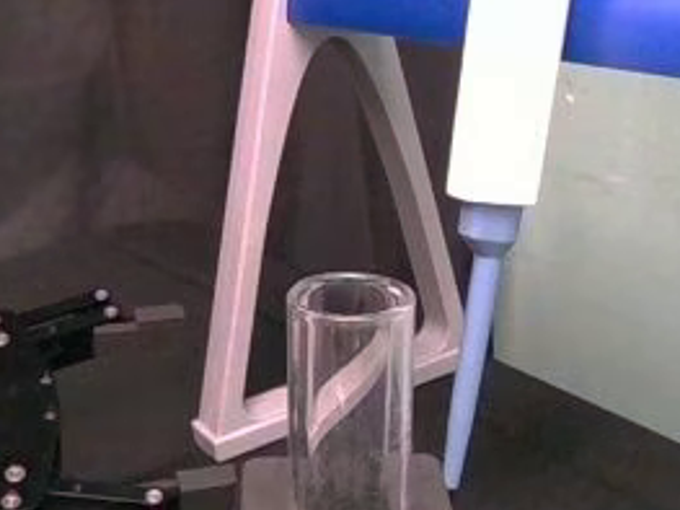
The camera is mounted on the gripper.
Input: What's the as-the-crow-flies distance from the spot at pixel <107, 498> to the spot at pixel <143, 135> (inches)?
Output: 21.3 inches.
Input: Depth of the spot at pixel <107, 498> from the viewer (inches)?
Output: 12.4 inches.
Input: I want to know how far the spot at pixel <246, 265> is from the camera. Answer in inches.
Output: 19.2 inches.
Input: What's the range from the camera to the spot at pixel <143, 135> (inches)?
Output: 32.3 inches.
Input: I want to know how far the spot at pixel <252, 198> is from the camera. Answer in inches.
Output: 18.8 inches.
